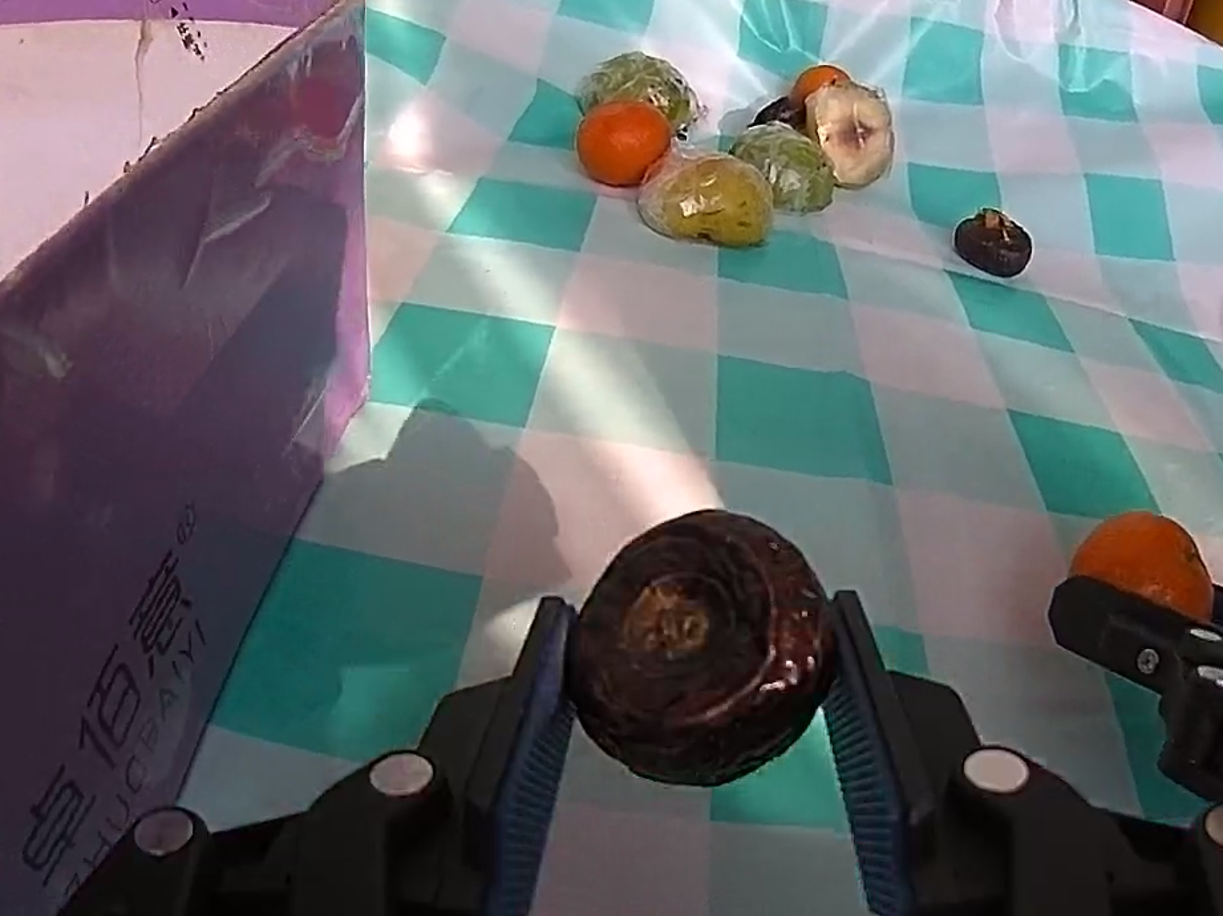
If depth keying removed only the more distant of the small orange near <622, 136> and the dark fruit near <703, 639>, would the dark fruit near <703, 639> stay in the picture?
yes
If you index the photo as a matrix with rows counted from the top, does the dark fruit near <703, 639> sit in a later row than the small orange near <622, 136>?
yes
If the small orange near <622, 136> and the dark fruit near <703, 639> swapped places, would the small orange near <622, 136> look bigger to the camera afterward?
yes
